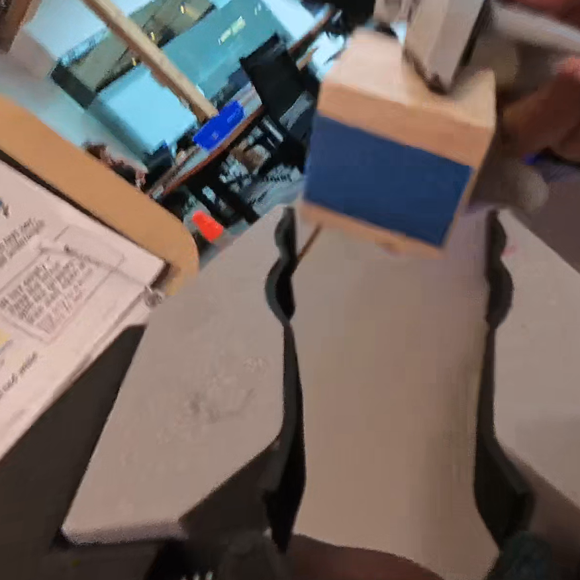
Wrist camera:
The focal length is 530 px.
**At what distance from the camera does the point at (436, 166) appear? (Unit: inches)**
4.8

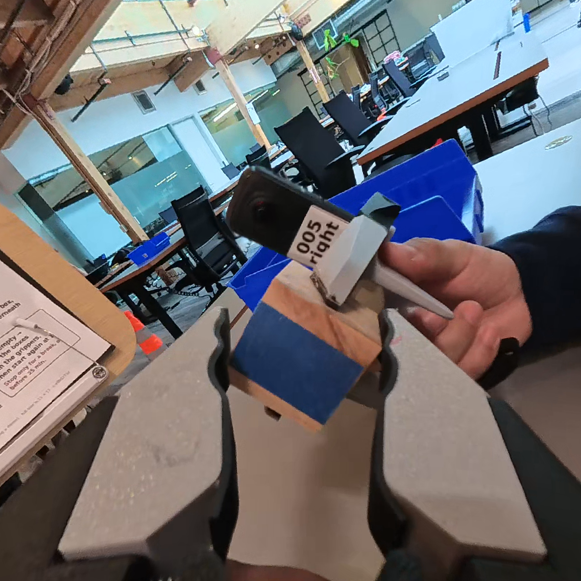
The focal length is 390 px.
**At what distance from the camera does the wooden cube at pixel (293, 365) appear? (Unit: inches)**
4.8

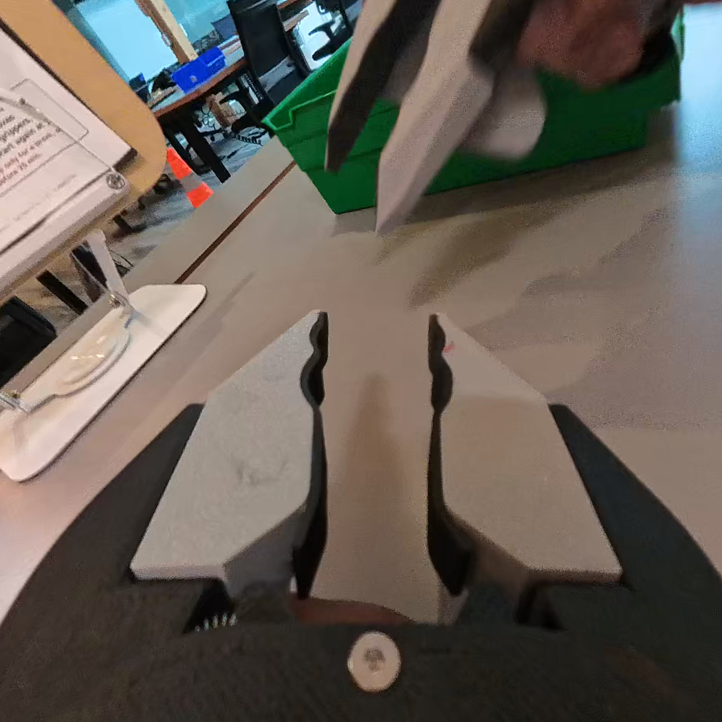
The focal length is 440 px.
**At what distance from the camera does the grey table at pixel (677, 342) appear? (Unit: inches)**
7.1

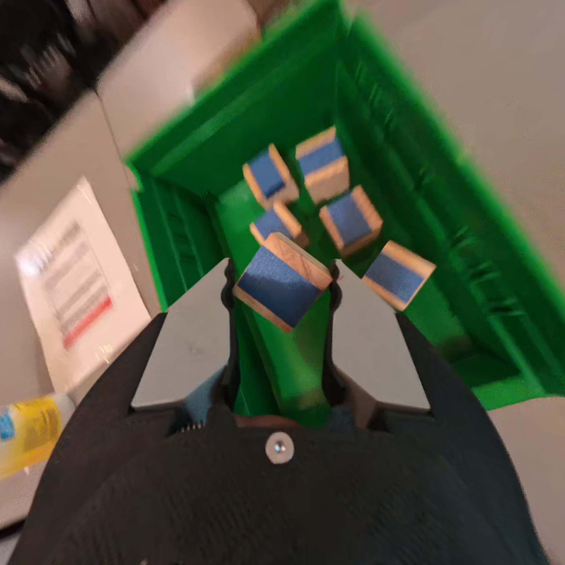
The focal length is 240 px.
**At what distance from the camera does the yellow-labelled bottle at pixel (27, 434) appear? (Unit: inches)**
11.5

